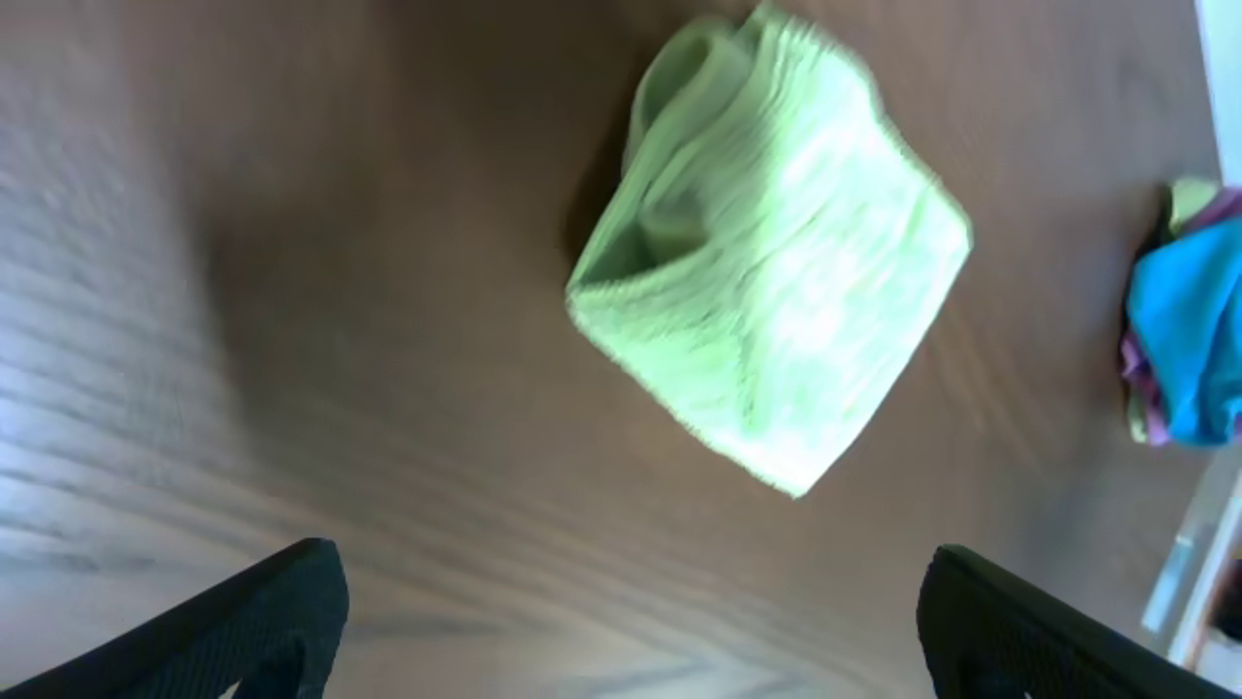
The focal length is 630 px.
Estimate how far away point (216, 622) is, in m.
0.07
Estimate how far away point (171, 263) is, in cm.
13.9
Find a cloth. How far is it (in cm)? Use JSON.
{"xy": [777, 331], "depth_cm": 20.5}
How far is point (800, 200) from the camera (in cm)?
19.2
